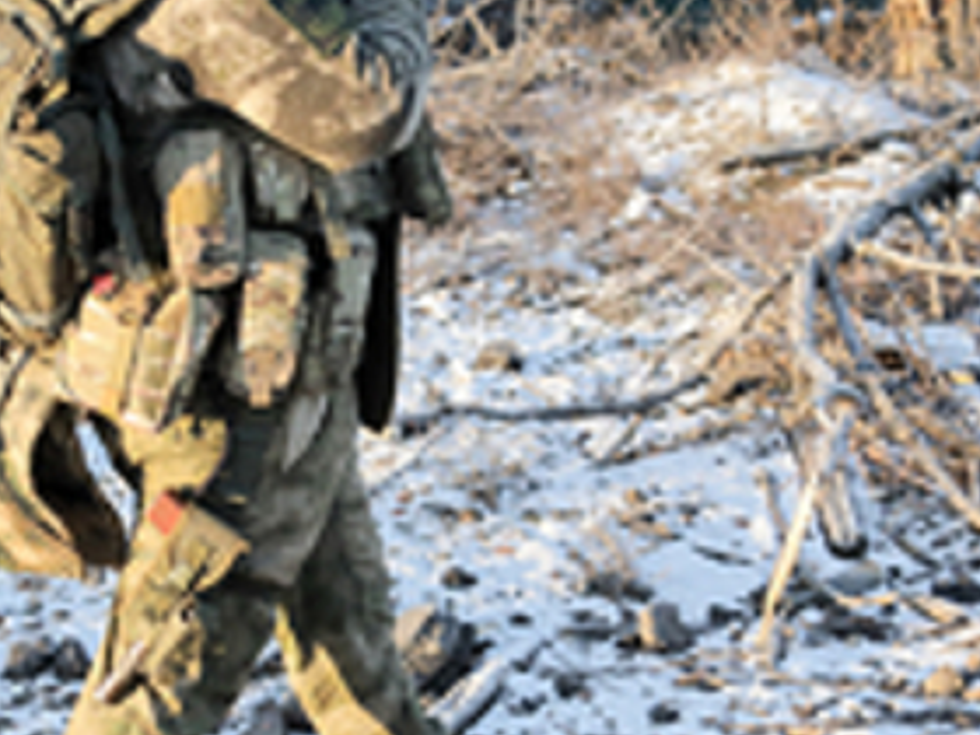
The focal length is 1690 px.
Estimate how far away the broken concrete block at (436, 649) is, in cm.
395.7
